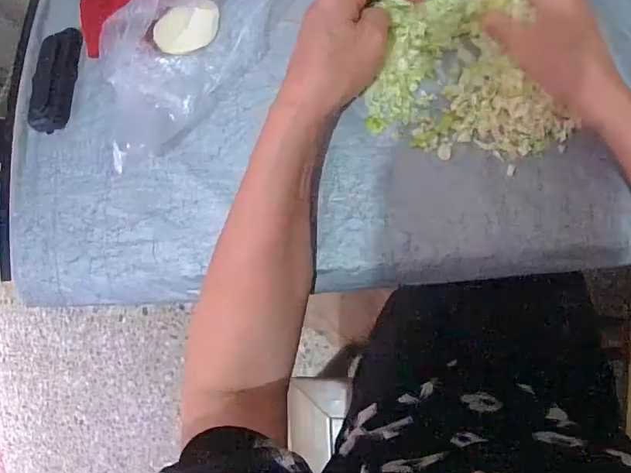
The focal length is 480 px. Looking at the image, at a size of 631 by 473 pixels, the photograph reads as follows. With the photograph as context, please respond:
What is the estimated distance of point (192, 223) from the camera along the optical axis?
0.395 m

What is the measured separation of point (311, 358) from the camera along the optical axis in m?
1.081

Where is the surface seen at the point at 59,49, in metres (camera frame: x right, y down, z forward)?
(-0.284, -0.195, 0.431)

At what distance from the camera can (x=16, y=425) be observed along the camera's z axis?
123.1 centimetres

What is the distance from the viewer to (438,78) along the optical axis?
36.3 centimetres

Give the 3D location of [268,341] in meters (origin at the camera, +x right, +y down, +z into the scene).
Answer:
(-0.034, 0.074, 0.333)

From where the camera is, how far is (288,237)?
0.328m

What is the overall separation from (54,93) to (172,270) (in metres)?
0.236

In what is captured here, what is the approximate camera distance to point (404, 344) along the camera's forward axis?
511 millimetres

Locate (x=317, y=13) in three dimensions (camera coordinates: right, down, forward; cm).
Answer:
(-0.3, -15.6, 30.9)

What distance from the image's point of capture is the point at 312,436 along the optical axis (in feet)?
2.138

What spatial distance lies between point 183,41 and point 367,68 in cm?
19.3

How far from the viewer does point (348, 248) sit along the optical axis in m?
0.373

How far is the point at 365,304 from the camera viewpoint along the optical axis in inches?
43.47
